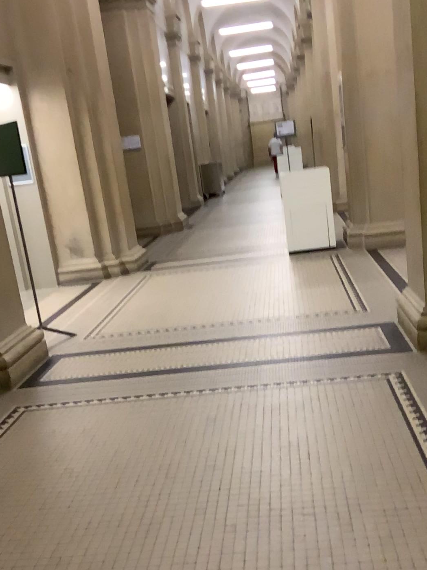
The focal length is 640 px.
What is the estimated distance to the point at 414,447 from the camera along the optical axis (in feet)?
9.39

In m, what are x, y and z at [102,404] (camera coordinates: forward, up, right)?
(3.91, -0.73, -0.68)

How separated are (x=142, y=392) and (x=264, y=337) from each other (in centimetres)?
112

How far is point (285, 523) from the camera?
2437 millimetres

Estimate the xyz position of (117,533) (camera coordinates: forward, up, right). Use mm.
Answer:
(2524, -981, -379)

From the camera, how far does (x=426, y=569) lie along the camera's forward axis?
6.78 ft

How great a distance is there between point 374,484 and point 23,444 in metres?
1.90

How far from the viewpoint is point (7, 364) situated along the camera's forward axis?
14.6 ft

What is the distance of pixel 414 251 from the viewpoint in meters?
4.29

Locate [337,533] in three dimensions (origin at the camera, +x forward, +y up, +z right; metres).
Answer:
(2.33, -0.91, 0.46)

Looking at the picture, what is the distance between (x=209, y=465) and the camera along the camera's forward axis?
297 cm

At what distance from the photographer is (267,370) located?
4.05 metres

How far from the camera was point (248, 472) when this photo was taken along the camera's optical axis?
2867 mm

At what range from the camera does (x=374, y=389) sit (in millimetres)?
3577
